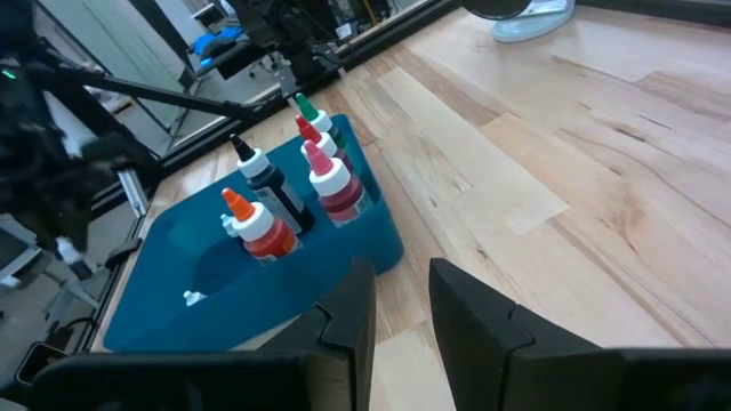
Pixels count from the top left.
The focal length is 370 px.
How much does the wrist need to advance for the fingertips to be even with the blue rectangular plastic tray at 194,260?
The axial distance from the jaws to the blue rectangular plastic tray at 194,260 is 28.4 cm.
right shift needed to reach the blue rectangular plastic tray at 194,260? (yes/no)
no
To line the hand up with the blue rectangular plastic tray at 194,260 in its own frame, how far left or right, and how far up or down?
The sideways and vertical offset from the gripper's axis to the blue rectangular plastic tray at 194,260 is 21.0 cm to the left and 15.2 cm down.
